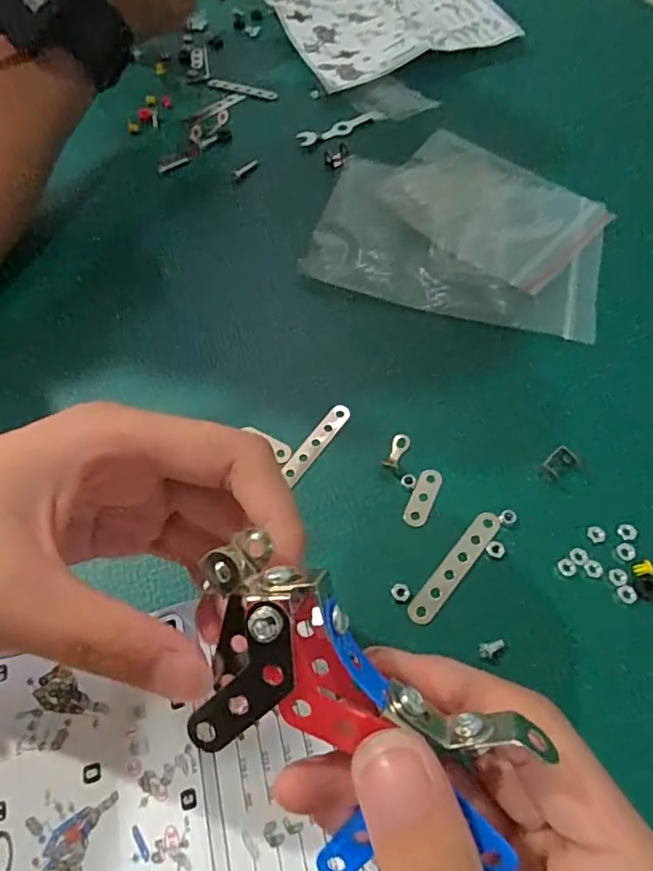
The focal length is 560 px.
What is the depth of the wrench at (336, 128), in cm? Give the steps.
Opposite edges: (297, 141), (384, 116)
Physical size parallel to the image plane ≈ 6.4 cm
Size in the image = sqrt((384 - 297)^2 + (141 - 116)^2) = 91 px
Depth = focal length * physical size / size in the image = 560 * 6.4 / 91 = 39.4 cm
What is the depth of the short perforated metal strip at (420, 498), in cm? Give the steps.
Opposite edges: (434, 470), (411, 527)
Physical size parallel to the image plane ≈ 2.8 cm
Size in the image = sqrt((434 - 411)^2 + (527 - 470)^2) = 61 px
Depth = focal length * physical size / size in the image = 560 * 2.8 / 61 = 25.7 cm
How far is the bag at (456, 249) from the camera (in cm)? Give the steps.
Opposite edges: (331, 192), (599, 265)
Physical size parallel to the image plane ≈ 16.4 cm
Size in the image = sqrt((599 - 331)^2 + (265 - 192)^2) = 278 px
Depth = focal length * physical size / size in the image = 560 * 16.4 / 278 = 33.0 cm
